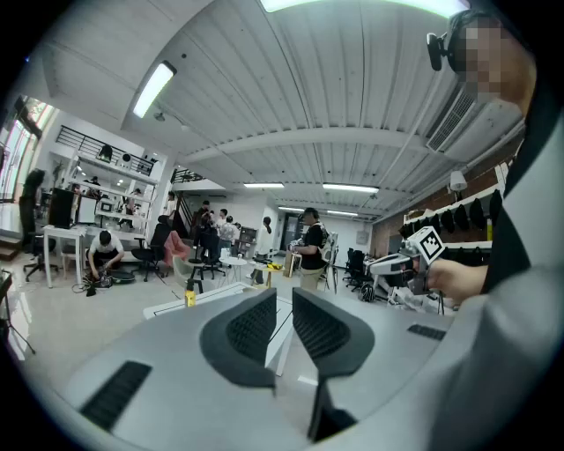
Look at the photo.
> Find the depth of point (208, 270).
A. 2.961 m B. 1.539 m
A.
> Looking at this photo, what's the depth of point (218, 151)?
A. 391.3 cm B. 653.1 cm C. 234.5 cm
C.
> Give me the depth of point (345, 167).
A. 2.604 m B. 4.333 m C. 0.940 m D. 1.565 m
A.
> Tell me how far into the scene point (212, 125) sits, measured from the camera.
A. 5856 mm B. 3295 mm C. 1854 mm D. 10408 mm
C.
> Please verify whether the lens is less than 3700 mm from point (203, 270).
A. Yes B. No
A.
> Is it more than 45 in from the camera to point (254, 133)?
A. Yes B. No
A.
